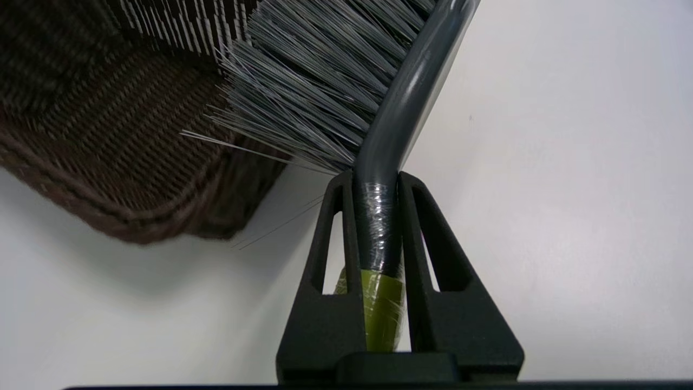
1. Tell me how far into the scene the point at (x=243, y=214) sits, measured from the camera. [cm] Number only.
26.4
2. How far does the point at (x=243, y=172) lie from the point of view of this shot? [cm] Number only.
23.0
3. Give me the range from the camera to the point at (x=241, y=57). [cm] Number only.
13.6
4. i need the depth for the point at (x=111, y=248)
[cm] Number only.
28.6
5. I want to know how far the point at (x=573, y=236) is from the point at (x=243, y=172). [cm] Number only.
23.5
6. Identify the one closer to the camera: the point at (x=91, y=26) or the point at (x=573, y=236).
point at (x=573, y=236)
7. Please estimate how far the point at (x=659, y=169) lies from the point at (x=91, y=26). [cm] Number only.
52.2
